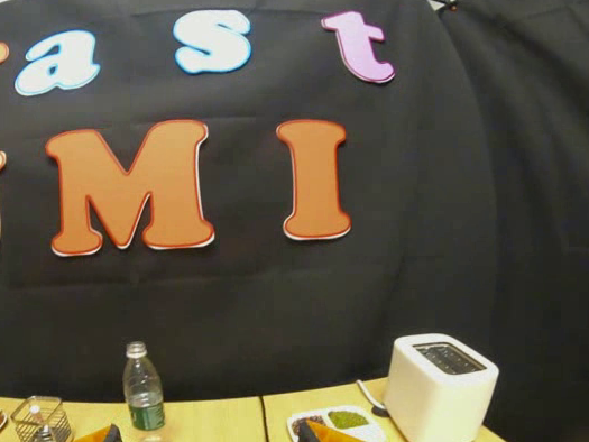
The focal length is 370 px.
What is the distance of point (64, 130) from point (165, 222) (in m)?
0.34

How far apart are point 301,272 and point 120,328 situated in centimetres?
42.3

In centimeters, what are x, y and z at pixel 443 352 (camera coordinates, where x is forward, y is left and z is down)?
(52.6, -26.3, 23.0)

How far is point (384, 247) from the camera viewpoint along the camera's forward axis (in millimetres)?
838

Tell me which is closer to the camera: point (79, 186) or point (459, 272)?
point (79, 186)

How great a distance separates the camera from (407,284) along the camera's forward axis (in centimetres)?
86.6

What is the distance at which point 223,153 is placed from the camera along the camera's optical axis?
2.443ft

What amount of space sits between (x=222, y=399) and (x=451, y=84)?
112.9 cm

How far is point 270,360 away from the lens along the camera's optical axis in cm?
75.5

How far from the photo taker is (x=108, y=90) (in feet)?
2.26

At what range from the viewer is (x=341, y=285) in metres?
0.81

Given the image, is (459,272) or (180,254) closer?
(180,254)

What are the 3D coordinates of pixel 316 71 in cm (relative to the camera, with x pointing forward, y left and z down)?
(81.4, -7.7, -41.7)

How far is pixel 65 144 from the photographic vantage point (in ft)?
2.13

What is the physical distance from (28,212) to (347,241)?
2.371 ft

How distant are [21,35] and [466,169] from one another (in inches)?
50.12

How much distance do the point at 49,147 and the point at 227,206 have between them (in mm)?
429

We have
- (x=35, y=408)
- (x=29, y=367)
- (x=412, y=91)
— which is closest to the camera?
(x=35, y=408)

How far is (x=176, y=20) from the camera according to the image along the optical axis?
74.2cm

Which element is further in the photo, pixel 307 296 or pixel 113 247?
pixel 307 296

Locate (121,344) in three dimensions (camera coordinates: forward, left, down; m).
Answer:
(0.671, 0.371, 0.306)

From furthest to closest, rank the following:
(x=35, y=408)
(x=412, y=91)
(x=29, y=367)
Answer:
(x=412, y=91)
(x=29, y=367)
(x=35, y=408)

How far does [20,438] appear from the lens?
0.35m
